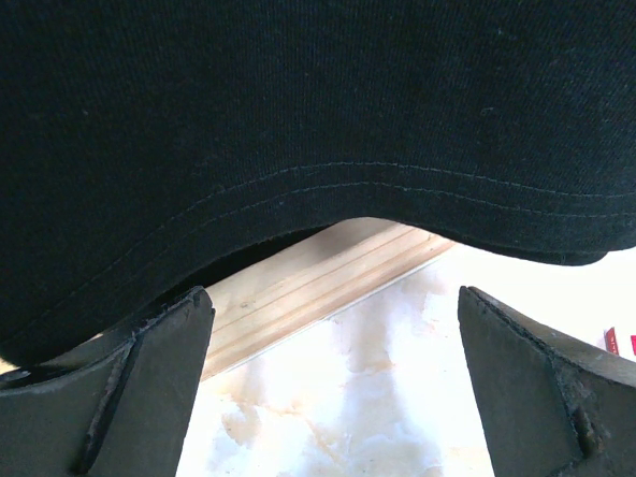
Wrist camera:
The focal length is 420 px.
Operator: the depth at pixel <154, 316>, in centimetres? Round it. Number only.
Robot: 11
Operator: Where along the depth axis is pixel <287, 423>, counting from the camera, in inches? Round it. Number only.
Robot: 8
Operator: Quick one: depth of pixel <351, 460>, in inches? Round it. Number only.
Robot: 7
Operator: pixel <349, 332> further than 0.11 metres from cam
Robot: yes
